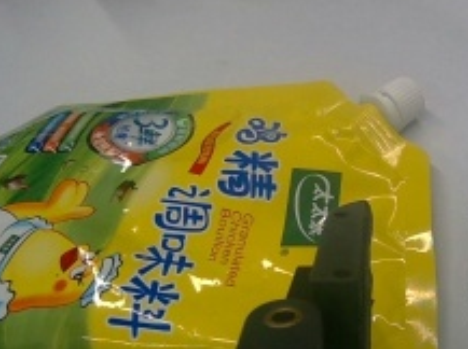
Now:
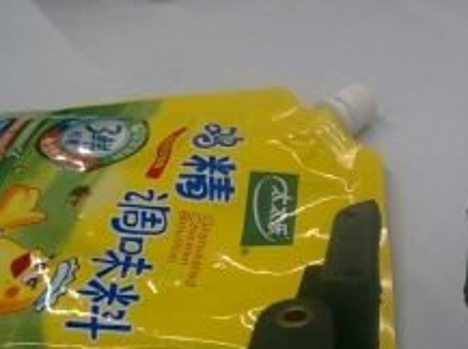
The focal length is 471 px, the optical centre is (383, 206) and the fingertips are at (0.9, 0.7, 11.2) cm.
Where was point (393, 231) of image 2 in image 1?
[439, 234]
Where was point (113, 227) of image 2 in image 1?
[156, 223]
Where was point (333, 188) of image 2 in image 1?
[376, 187]
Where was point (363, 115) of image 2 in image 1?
[410, 110]
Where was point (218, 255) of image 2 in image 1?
[258, 254]
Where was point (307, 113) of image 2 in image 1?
[352, 108]
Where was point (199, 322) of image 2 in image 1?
[236, 323]
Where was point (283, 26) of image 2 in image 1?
[330, 17]
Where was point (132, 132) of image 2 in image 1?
[178, 126]
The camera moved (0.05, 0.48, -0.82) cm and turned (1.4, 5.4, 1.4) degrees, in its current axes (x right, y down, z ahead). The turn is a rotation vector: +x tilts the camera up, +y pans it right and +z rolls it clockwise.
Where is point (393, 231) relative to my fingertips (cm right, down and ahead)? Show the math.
Match in image 1: (439, 234)
Lens distortion: small
Without the rotation = (439, 234) rotated by (-1.4, -5.4, -1.4) degrees = (395, 245)
Disparity in y = 245 - 231 = 14 px
Pixels from centre = 245 - 206 = 39 px
Depth = (focal length * move down - pixels from centre * move ahead) / disparity = (471 * 0.48 - 39 * (-0.82)) / 14 = (226.08 - (-31.98)) / 14 = 258.06 / 14 = 18.4 cm
Right of the camera = (x - centre x) * depth / focal length = (393 - 383) * 18.4 / 471 = 0.4 cm
Down from the camera = (y - centre y) * depth / focal length = (231 - 206) * 18.4 / 471 = 1.0 cm
Offset = (right, down, depth) - fingertips = (0.4, 1.0, 18.4) - (0.9, 0.7, 11.2) = (-0.5, 0.3, 7.2) cm
Between the fingers? no
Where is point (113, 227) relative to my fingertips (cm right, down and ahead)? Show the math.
Match in image 1: (156, 223)
Lens distortion: small
Without the rotation = (156, 223) rotated by (-1.4, -5.4, -1.4) degrees = (99, 242)
Disparity in y = 242 - 227 = 15 px
Pixels from centre = 242 - 206 = 36 px
Depth = (focal length * move down - pixels from centre * move ahead) / disparity = (471 * 0.48 - 36 * (-0.82)) / 15 = (226.08 - (-29.52)) / 15 = 255.6 / 15 = 17.0 cm
Right of the camera = (x - centre x) * depth / focal length = (113 - 383) * 17.0 / 471 = -9.7 cm
Down from the camera = (y - centre y) * depth / focal length = (227 - 206) * 17.0 / 471 = 0.8 cm
Offset = (right, down, depth) - fingertips = (-9.7, 0.8, 17.0) - (0.9, 0.7, 11.2) = (-10.6, 0.1, 5.8) cm
Between the fingers? no
